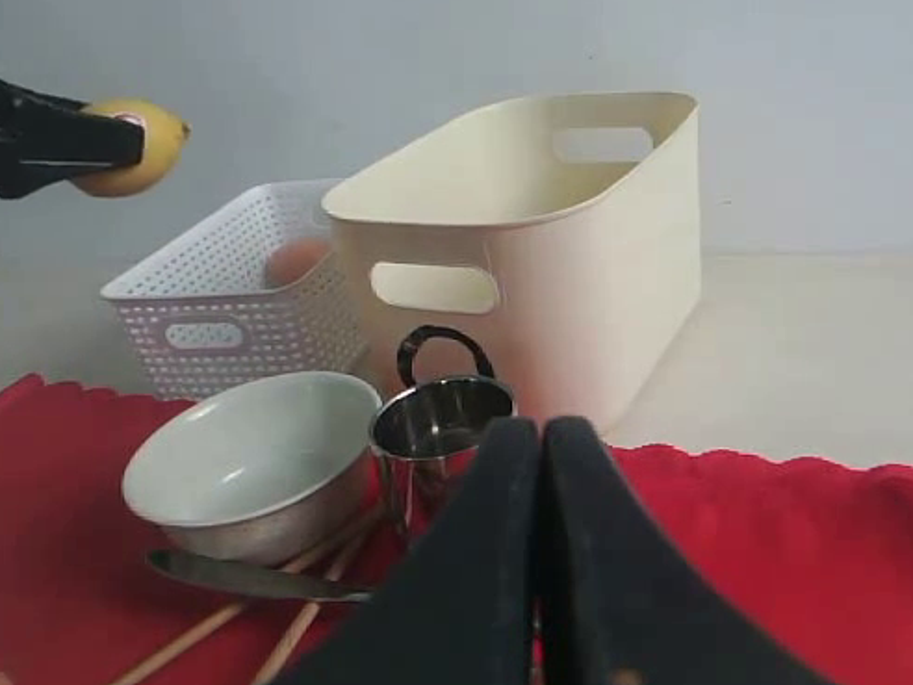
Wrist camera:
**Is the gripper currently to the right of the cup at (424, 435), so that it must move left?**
Yes.

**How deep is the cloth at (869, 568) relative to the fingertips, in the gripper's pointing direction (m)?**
0.171

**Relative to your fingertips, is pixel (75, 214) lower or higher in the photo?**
Higher.

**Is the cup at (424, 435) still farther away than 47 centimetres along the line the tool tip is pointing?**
No.

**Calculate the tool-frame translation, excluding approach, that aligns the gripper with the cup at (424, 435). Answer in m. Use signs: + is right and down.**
(-0.044, +0.150)

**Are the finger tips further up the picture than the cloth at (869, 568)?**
Yes.

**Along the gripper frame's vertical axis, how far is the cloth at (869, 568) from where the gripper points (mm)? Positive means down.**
+168

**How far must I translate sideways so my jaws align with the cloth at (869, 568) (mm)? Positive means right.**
+126

